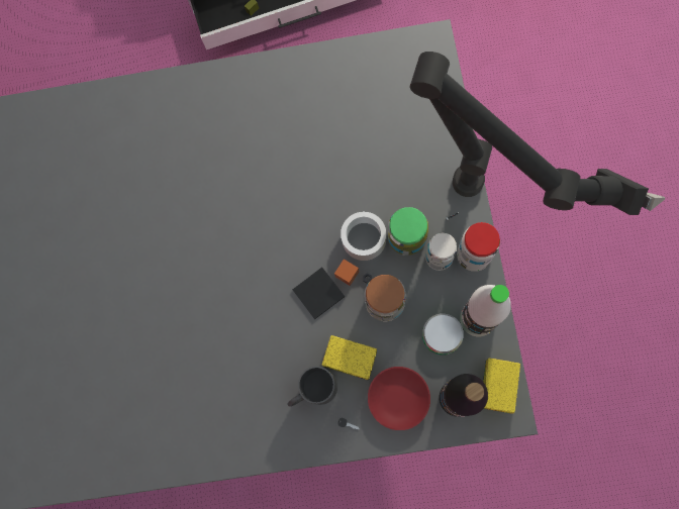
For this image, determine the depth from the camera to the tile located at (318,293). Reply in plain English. 4.9 ft or so.
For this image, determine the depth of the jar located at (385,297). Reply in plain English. 4.5 ft or so.
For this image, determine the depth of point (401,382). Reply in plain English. 4.7 ft or so.
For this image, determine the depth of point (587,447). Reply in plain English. 7.0 ft or so.
